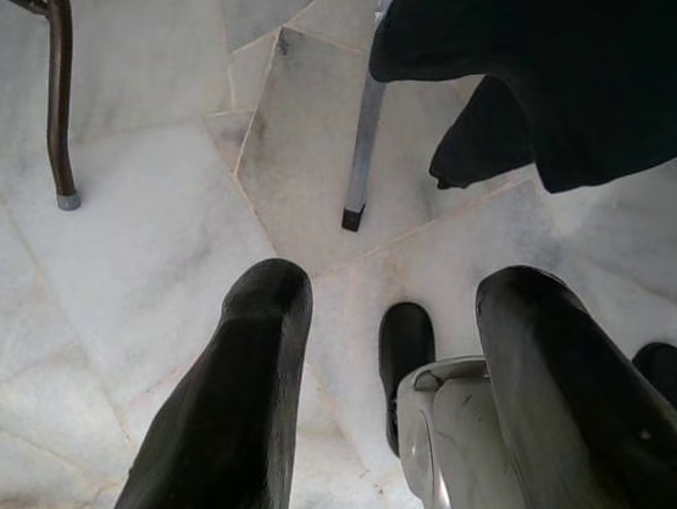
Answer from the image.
Input: From where this photo was taken, how far away is the spot at pixel (605, 221) in cm?
Output: About 61.9 centimeters.
Input: Now find how far the spot at pixel (88, 410) is from the floor at (111, 292). In cm, please.
Output: About 15.7 centimeters.
Input: Along the viewing direction, how far away is the floor at (111, 292) in cm?
Output: About 66.0 centimeters.
Input: How far are the spot at pixel (10, 242) and the spot at pixel (605, 221) from each other in cm?
Output: About 78.0 centimeters.
Input: What depth does the camera see the spot at pixel (323, 25) at in cm?
Output: About 65.8 centimeters.
Input: Not the pixel distance, the real one: how far is the spot at pixel (368, 225) from the spot at pixel (353, 397) in cm?
Output: About 22.1 centimeters.
